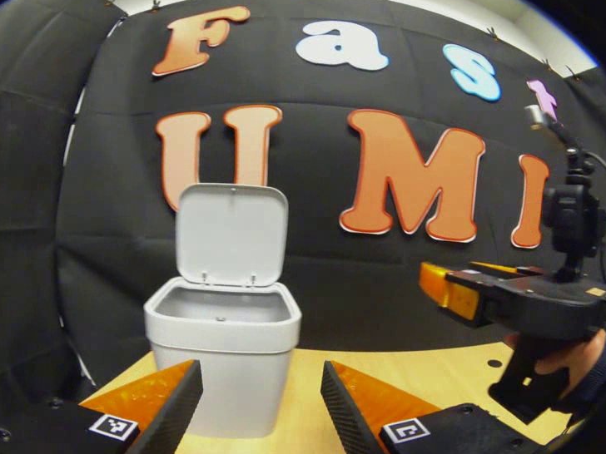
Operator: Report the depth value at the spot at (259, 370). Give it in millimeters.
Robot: 335
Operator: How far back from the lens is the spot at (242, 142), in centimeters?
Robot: 62.1
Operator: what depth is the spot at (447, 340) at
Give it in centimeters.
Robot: 69.3
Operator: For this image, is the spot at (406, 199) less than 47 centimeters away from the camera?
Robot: No.
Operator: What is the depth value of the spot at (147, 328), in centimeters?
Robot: 30.9
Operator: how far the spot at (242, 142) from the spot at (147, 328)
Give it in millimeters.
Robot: 518
